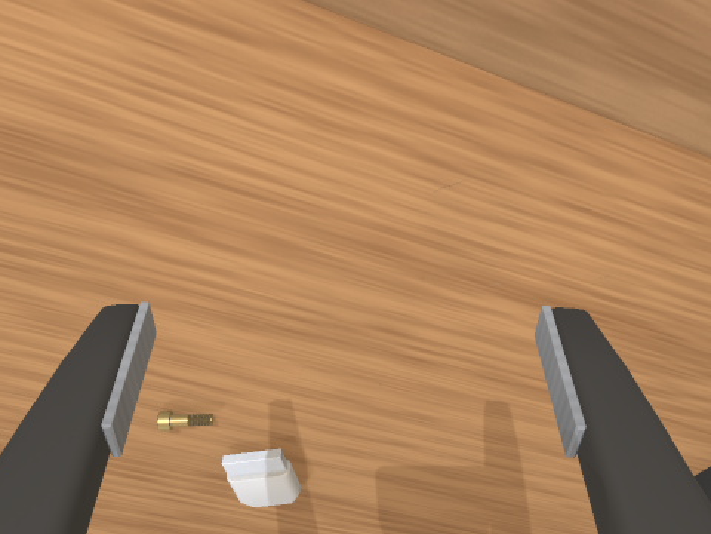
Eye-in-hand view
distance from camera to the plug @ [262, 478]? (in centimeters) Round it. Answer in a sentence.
The estimated depth of the plug @ [262, 478] from the camera is 32 cm.
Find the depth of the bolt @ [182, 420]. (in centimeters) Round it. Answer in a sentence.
The camera sees the bolt @ [182, 420] at a depth of 30 cm.
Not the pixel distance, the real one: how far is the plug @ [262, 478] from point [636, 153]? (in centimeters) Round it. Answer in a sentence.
distance from the plug @ [262, 478] to point [636, 153] is roughly 20 cm
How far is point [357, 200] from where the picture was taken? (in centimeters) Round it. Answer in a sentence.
The depth of point [357, 200] is 23 cm.
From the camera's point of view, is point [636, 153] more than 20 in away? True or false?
false
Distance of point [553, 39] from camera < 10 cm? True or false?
false
